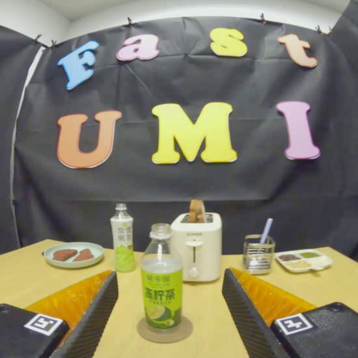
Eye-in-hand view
Operator: how far the coaster located at (164,334) from the bottle located at (161,279)
Report lengths in centimeters.
Robot: 12.3 centimeters
Operator: is the spot at pixel (230,119) more distant from the lens than the spot at pixel (177,291)
Write 1 for yes and 0 for no.
Robot: 1
Operator: How far does the bottle located at (161,279) lie from the point of view of this shot, in centimeters?
Robot: 24.4 centimeters
